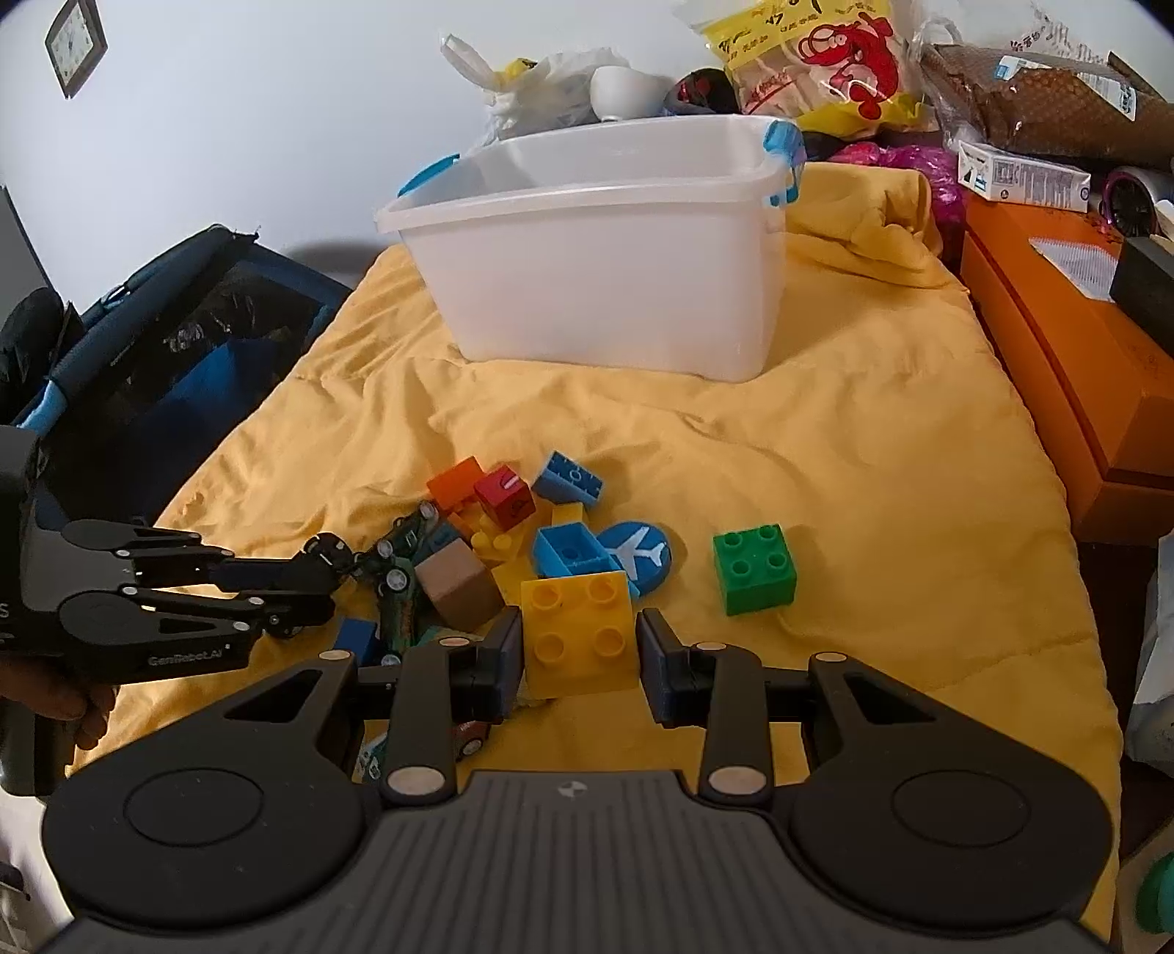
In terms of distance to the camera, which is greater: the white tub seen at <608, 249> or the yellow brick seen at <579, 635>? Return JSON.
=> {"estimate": "white tub"}
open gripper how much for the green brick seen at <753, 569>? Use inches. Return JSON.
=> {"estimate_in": 1.3}
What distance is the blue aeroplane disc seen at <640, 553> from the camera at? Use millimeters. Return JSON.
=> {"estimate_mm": 254}
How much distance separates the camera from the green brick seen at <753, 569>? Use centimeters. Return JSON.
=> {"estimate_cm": 22.2}
